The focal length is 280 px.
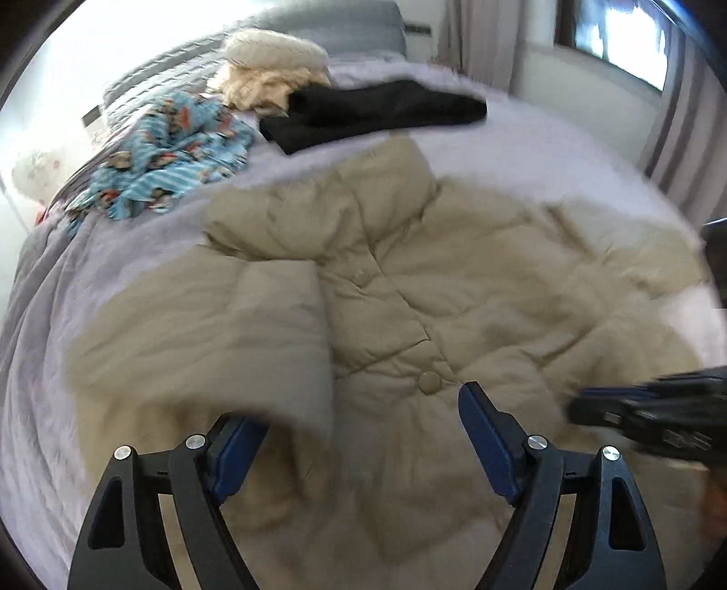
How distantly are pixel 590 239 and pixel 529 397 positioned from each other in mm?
210

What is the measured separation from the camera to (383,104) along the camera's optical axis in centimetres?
45.2

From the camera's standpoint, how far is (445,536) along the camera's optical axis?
0.11 meters

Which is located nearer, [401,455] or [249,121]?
[401,455]

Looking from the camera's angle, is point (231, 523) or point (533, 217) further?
point (533, 217)

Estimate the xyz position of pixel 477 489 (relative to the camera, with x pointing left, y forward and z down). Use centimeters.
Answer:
(-6.4, 12.6, 10.2)

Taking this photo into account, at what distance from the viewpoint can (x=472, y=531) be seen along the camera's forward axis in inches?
4.33

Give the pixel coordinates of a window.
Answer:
(636, 55)

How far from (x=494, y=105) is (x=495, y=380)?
923 mm

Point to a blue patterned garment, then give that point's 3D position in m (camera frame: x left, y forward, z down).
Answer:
(168, 150), at (0.393, 0.395, -0.320)

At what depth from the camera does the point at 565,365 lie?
16.6cm

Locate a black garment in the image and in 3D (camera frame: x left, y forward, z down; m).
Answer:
(373, 114), at (-0.017, 0.428, -0.360)

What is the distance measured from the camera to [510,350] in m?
0.17

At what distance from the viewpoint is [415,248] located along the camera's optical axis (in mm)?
235

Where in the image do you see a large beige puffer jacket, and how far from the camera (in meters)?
(409, 291), 0.206 meters

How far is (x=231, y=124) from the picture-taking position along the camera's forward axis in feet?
1.72

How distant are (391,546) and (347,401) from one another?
91 millimetres

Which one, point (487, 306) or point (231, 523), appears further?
point (487, 306)

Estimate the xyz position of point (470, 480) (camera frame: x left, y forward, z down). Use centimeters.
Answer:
(-6.0, 12.9, 9.7)

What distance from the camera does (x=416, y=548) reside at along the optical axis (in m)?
0.11

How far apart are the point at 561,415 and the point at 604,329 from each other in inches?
3.60
